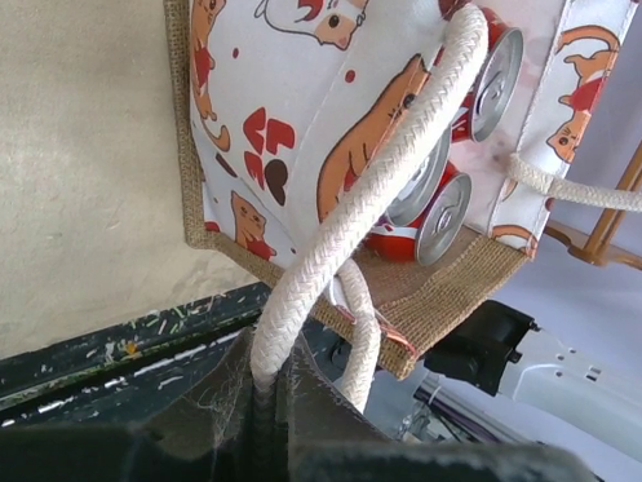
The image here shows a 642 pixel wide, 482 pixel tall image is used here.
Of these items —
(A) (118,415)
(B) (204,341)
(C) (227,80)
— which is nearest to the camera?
(C) (227,80)

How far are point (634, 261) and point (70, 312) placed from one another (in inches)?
25.04

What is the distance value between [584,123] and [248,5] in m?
0.181

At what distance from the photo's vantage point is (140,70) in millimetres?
225

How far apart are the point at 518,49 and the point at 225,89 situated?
0.148 metres

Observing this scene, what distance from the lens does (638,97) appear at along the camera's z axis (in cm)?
64.5

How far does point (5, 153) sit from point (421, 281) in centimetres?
20.3

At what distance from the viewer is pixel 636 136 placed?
652mm

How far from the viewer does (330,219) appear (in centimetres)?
10.6

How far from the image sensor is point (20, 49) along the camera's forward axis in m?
0.183

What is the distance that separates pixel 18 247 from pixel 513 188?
254 millimetres

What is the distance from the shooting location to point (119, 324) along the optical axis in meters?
0.287

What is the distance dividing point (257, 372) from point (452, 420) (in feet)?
2.741

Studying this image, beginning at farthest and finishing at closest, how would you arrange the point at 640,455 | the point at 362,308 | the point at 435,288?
1. the point at 640,455
2. the point at 435,288
3. the point at 362,308

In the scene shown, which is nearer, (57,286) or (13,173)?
(13,173)

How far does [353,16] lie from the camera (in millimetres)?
153

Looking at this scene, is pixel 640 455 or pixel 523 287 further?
pixel 523 287

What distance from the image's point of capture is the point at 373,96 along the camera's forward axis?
149 mm

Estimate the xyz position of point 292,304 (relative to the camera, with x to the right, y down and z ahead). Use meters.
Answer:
(-0.006, 0.013, 0.103)

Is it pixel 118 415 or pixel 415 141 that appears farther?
pixel 118 415

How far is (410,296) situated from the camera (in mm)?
256

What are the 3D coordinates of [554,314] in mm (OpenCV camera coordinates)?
(355, 112, 772)

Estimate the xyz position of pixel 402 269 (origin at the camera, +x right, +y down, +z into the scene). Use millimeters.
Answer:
(44, 15, 273)
